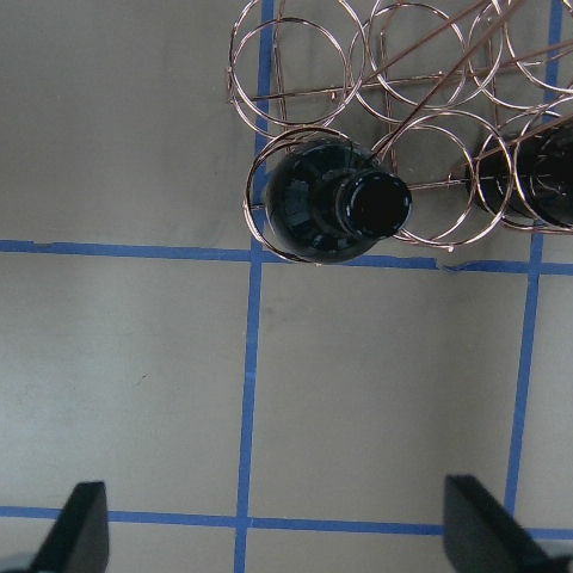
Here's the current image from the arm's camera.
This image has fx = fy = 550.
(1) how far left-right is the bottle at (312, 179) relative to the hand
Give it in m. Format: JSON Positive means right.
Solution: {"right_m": 0.031}
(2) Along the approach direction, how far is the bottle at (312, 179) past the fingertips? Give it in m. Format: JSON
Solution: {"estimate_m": 0.145}
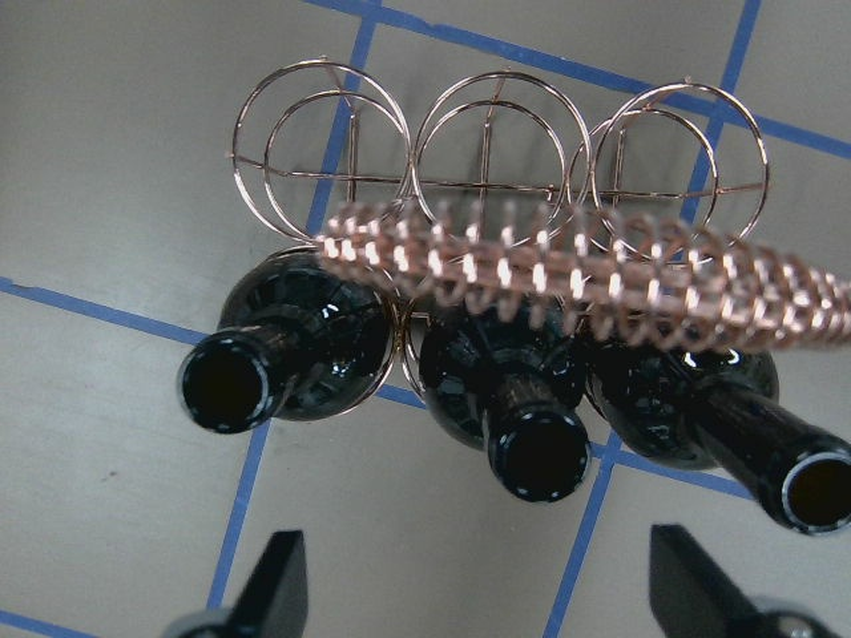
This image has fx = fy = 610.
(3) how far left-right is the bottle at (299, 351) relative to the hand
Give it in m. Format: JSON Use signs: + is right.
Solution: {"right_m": -0.054}
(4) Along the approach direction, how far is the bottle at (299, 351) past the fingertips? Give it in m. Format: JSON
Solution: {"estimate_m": 0.044}
